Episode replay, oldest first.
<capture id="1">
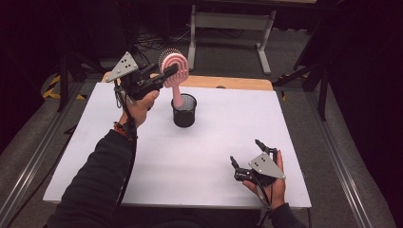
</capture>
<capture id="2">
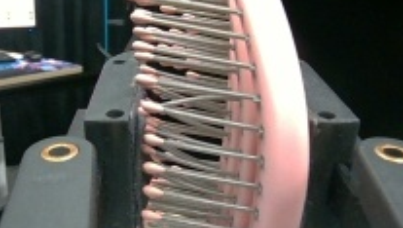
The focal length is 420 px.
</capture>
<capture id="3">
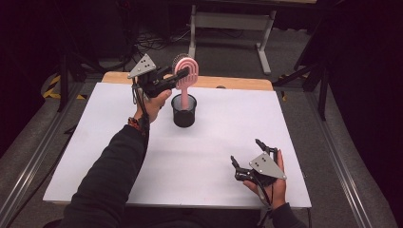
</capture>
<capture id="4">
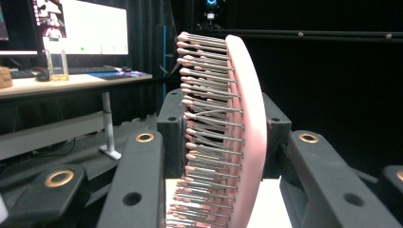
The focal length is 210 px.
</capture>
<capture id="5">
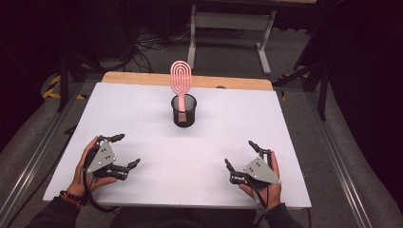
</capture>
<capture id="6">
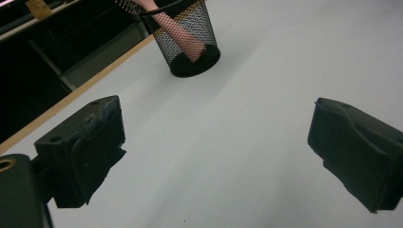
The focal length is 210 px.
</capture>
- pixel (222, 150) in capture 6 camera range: 19 cm
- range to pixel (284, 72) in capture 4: 109 cm
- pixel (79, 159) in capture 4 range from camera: 168 cm
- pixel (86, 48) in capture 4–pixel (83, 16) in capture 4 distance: 20 cm
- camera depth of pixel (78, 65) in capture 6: 152 cm
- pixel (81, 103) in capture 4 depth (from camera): 185 cm
